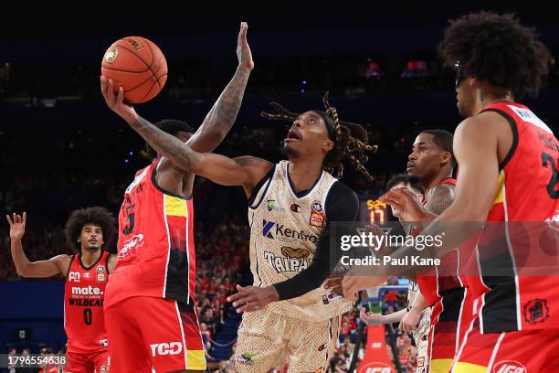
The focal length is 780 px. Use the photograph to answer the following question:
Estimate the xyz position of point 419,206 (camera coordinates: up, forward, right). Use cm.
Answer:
(-8, 333, 60)

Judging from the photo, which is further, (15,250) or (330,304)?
(15,250)

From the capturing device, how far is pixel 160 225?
4.73m

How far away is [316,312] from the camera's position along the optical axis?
493cm

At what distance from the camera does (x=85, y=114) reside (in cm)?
2264

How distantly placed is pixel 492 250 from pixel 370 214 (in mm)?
10468

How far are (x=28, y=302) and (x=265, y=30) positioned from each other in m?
9.36

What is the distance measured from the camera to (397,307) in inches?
563

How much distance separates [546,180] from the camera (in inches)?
114

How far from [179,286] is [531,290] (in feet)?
7.89

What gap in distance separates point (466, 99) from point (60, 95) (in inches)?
851

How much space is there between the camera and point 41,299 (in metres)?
17.7

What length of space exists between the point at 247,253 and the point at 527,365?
667 inches

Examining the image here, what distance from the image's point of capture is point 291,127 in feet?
16.9

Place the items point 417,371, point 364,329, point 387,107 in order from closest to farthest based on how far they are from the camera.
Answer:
point 417,371 < point 364,329 < point 387,107

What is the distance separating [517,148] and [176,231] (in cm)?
245

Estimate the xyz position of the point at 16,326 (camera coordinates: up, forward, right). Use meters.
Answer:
(-3.23, 17.88, -6.04)

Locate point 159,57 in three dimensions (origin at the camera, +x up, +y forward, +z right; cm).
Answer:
(86, 516, -80)

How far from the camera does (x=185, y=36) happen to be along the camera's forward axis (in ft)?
70.6

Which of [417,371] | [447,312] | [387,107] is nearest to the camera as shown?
[447,312]

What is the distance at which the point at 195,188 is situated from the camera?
926 inches

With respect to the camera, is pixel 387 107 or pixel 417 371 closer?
pixel 417 371
